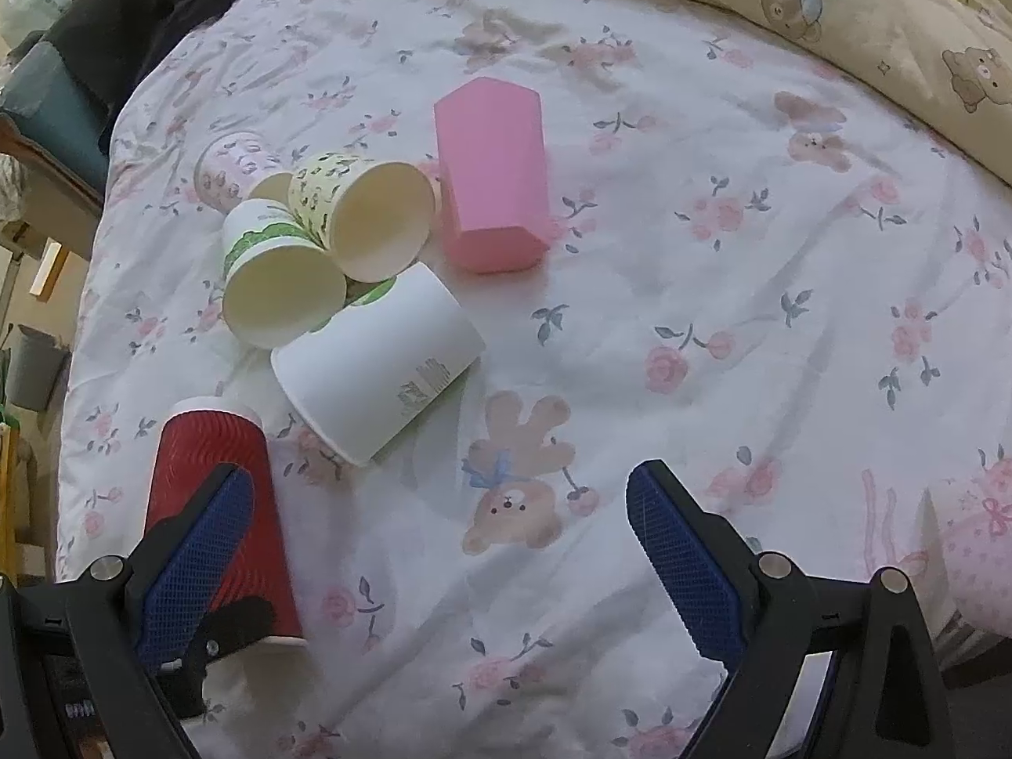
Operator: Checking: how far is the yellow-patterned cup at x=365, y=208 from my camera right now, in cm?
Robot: Roughly 24.6 centimeters.
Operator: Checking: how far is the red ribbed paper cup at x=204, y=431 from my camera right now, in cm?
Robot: Roughly 21.8 centimeters.
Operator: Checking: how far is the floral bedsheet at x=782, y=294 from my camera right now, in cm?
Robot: Roughly 18.9 centimeters.
